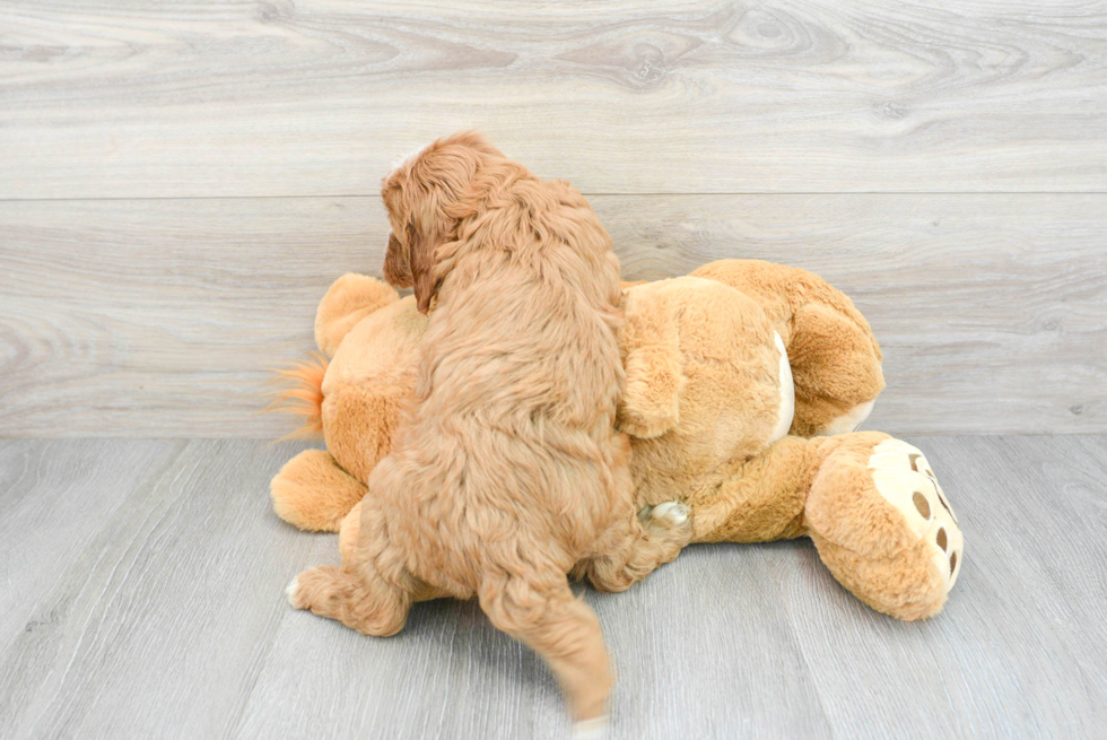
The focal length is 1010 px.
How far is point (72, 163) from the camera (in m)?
0.94
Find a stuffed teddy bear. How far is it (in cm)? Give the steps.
Location: (683, 418)
Endpoints: (288, 373), (926, 463)
Span in the image = √((926 − 288)² + (463 − 373)²) = 644 px
Physical span ≈ 52.4 cm
Distance from the camera = focal length × physical span / span in the image = 1010 × 52.4 / 644 = 82.2 cm
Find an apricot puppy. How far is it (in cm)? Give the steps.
Location: (502, 421)
Endpoints: (479, 137), (578, 720)
Span in the image = √((578 − 479)² + (720 − 137)²) = 591 px
Physical span ≈ 42.0 cm
Distance from the camera = focal length × physical span / span in the image = 1010 × 42.0 / 591 = 71.8 cm
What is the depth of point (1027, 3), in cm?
88.9
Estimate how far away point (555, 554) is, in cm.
70.0
